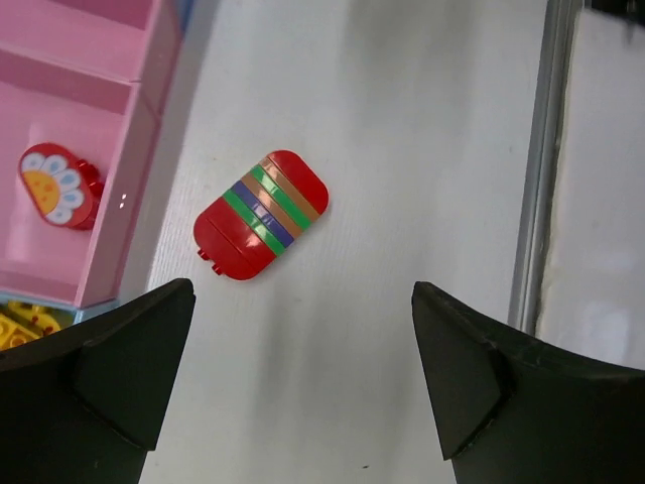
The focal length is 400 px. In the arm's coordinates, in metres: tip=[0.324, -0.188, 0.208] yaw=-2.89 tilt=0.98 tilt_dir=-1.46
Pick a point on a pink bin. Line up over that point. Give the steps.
Pink bin: pixel (71, 111)
Where the gripper would land: (266, 283)
Error right in the image ~ -0.159 m
Error up in the image ~ 0.138 m
Image right, in the arm's axes = (cos(yaw), sin(yaw)) = (cos(-2.89), sin(-2.89)) = (-0.969, -0.249)
Image up, in the arm's axes = (-sin(yaw), cos(yaw)) = (0.249, -0.969)
Move = error right * image right + error up * image up = -0.159 * (-0.969, -0.249) + 0.138 * (0.249, -0.969) = (0.188, -0.094) m
New position = tip + move = (0.324, -0.188) + (0.188, -0.094) = (0.512, -0.282) m
Distance to move = sqrt(0.188**2 + (-0.094)**2) = 0.210 m
Lined up to begin with (within 0.02 m)? 0.210 >= 0.02, so no
